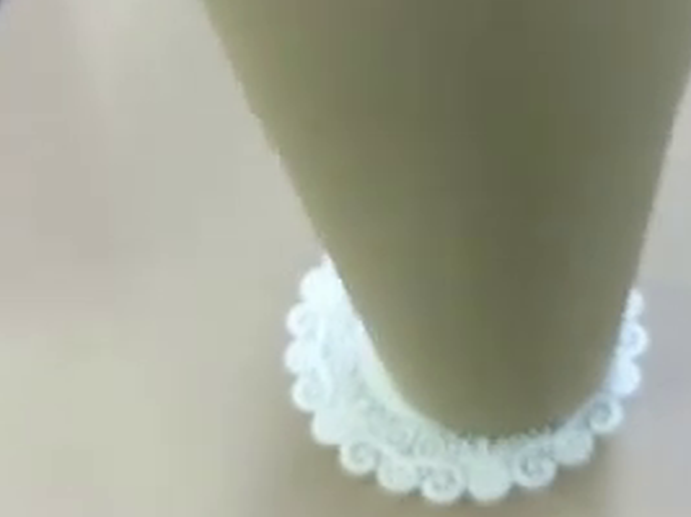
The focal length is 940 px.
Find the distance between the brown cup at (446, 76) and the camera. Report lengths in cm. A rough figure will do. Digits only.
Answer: 12
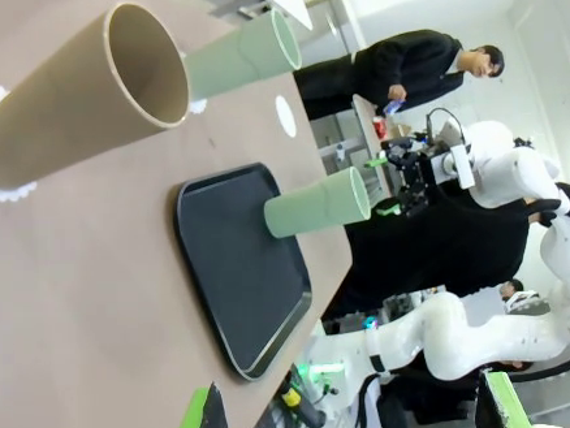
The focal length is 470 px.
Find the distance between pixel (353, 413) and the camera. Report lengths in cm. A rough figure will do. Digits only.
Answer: 129
